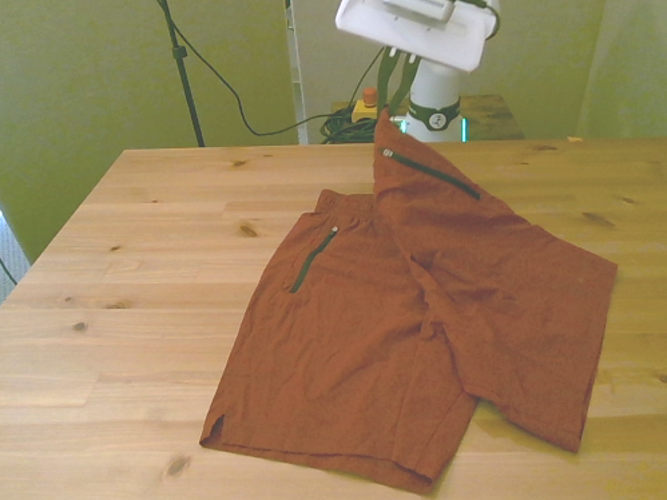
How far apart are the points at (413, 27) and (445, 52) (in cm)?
5.4
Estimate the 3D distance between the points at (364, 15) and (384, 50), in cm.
5.2
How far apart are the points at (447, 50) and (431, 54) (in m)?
0.02
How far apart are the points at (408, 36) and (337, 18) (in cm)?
9.7
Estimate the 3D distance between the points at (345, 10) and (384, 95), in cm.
12.4
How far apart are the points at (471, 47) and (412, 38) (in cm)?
7.8
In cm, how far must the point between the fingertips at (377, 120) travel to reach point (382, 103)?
2.7
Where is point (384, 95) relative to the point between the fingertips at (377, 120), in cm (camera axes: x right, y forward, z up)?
0.8, -1.6, 3.3
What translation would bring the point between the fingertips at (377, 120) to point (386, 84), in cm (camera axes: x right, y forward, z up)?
1.2, -1.8, 4.7
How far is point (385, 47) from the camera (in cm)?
70.5
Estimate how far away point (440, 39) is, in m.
0.69
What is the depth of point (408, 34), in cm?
69.3
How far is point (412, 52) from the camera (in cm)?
69.6
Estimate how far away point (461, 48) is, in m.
0.69
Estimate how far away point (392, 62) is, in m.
0.71
